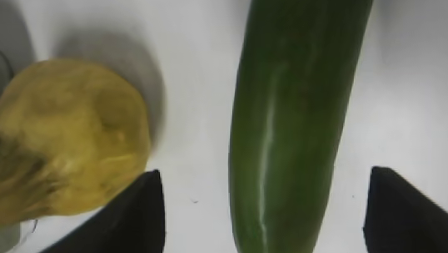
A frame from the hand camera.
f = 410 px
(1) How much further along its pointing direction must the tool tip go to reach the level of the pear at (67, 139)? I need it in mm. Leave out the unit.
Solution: 52
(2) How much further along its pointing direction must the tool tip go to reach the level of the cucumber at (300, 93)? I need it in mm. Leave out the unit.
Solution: 40
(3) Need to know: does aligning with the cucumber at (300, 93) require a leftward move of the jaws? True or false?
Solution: false
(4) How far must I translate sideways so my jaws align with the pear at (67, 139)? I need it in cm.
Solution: left by 8
